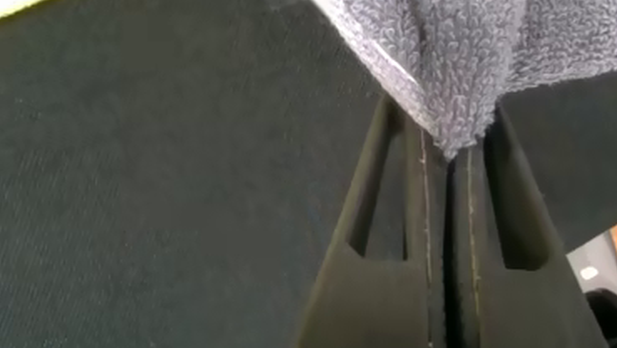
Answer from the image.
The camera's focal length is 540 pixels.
Depth of the spot at pixel (425, 96) from the viewer?
101 millimeters
How far is the spot at pixel (239, 260) away from the spot at pixel (428, 342)?
175 millimeters
Of the spot at pixel (428, 342) and the spot at pixel (64, 313), which sits deeper in the scene?
the spot at pixel (64, 313)
